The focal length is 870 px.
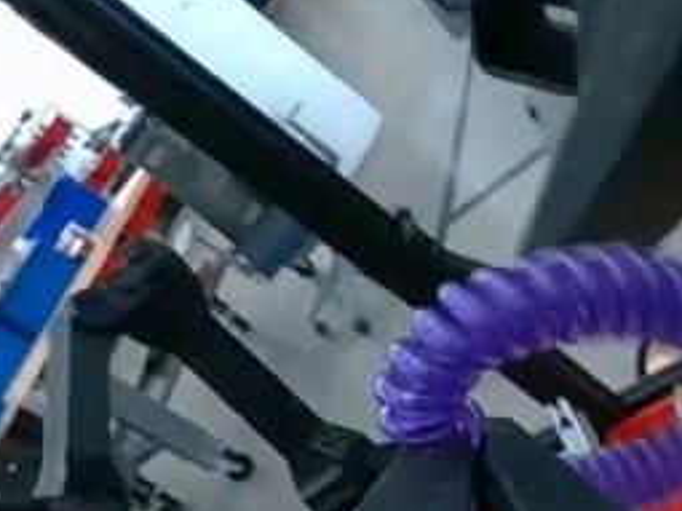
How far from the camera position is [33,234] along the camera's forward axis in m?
3.645

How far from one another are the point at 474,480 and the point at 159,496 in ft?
13.203

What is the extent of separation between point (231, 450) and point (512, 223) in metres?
1.512

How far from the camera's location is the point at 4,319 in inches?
131.25

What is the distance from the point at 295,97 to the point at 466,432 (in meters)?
4.306

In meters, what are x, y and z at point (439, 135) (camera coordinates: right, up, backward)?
(0.467, 0.555, -4.084)

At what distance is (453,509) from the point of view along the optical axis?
0.076 m

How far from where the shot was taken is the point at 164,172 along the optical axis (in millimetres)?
3655

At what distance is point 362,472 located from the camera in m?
0.782

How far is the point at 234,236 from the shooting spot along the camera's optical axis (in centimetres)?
359.2

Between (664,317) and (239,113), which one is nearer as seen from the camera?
(664,317)

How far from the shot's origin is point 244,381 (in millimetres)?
844

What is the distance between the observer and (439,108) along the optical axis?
431.0 centimetres

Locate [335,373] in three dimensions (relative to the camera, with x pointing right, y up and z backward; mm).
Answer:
(-17, -480, -3520)

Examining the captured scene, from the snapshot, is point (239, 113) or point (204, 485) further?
point (204, 485)

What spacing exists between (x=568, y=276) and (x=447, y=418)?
0.020 m

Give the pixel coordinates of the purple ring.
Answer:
[584,341]

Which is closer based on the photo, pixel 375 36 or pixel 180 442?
pixel 180 442
